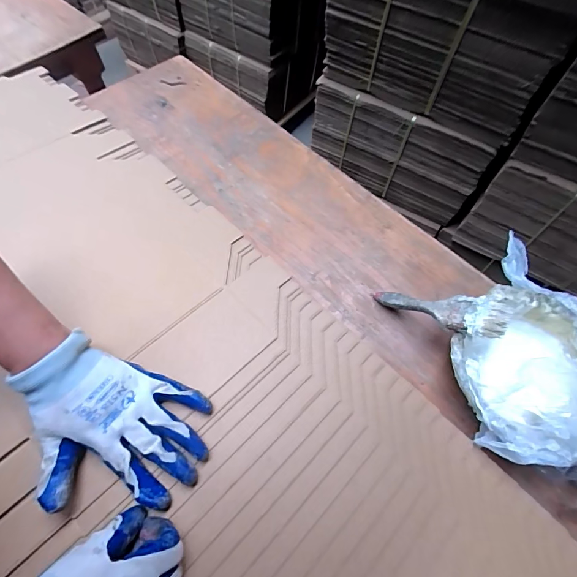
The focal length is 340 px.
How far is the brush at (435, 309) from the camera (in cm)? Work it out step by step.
Opposite edges: (377, 303), (506, 320)
True size parallel to the image plane ≈ 17.2 cm
Size in pixels = √((506 - 377)² + (320 - 303)²) = 130 px
Distance from the camera = focal length × true size / size in pixels = 340 × 17.2 / 130 = 45.0 cm
